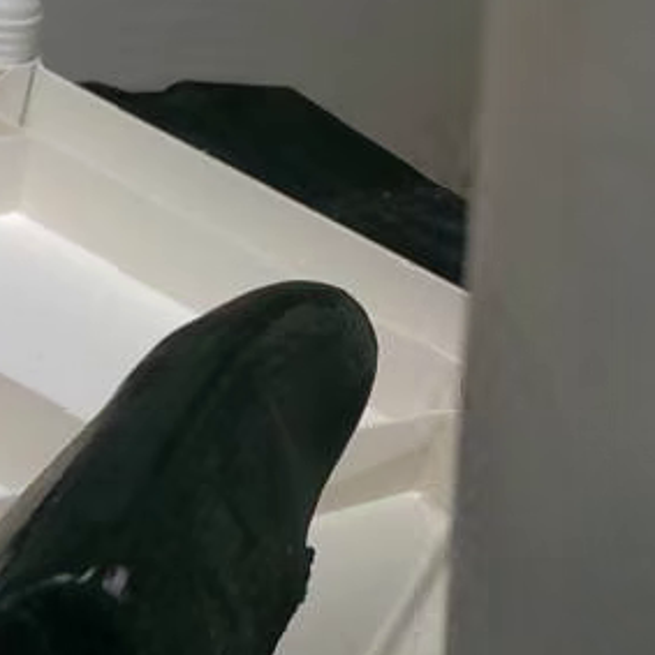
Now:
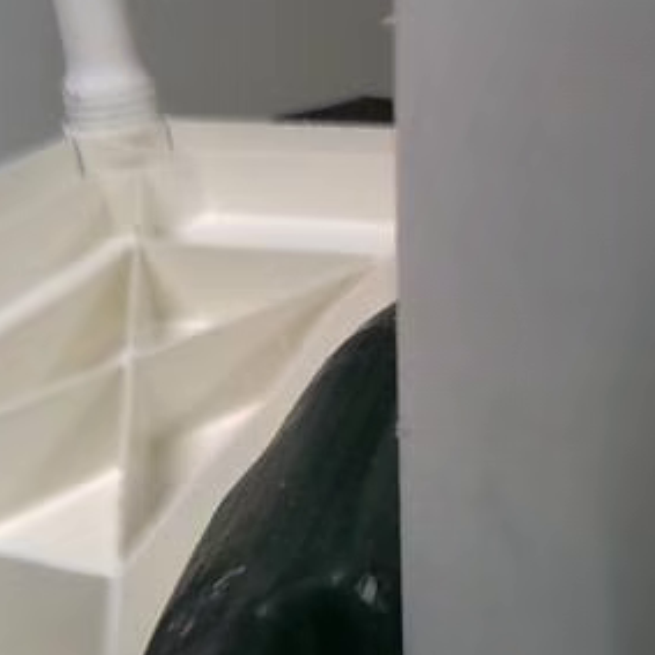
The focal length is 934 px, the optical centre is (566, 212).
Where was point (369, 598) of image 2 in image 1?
on the gripper
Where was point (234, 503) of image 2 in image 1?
on the gripper
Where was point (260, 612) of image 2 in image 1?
on the gripper
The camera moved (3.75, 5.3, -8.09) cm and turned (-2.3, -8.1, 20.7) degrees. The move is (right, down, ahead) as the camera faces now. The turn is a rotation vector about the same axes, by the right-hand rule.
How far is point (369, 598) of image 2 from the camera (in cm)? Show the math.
Match in image 1: it moves with the camera, so can't triangulate
Estimated depth: about 5.8 cm
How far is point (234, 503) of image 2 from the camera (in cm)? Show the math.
Match in image 1: it moves with the camera, so can't triangulate
Estimated depth: about 6.3 cm
